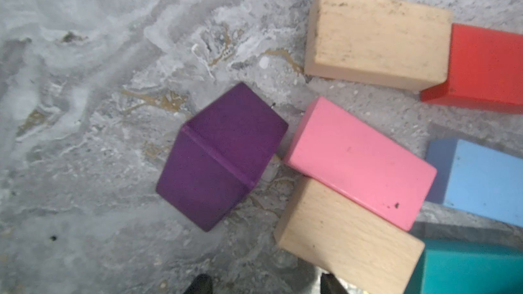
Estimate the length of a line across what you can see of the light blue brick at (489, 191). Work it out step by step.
Physical size ≈ 2.9 cm
Endpoints: (483, 216), (500, 151)
Apparent size = √((500 - 483)² + (216 - 151)²) = 67 px
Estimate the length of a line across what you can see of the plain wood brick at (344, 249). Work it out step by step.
Physical size ≈ 2.8 cm
Endpoints: (331, 273), (367, 210)
Apparent size = √((367 - 331)² + (273 - 210)²) = 73 px
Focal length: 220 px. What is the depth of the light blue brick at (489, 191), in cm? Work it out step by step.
Distance = focal length · physical size / apparent size = 220 · 2.9 / 67 = 9.5 cm
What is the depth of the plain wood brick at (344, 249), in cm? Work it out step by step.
Distance = focal length · physical size / apparent size = 220 · 2.8 / 73 = 8.4 cm
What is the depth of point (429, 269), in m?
0.094
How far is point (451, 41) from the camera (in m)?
0.093
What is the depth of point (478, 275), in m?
0.098
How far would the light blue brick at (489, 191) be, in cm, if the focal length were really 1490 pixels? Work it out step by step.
Distance = focal length · physical size / apparent size = 1490 · 2.9 / 67 = 64.5 cm
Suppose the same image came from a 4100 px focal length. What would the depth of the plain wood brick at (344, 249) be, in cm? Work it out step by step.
Distance = focal length · physical size / apparent size = 4100 · 2.8 / 73 = 157.3 cm
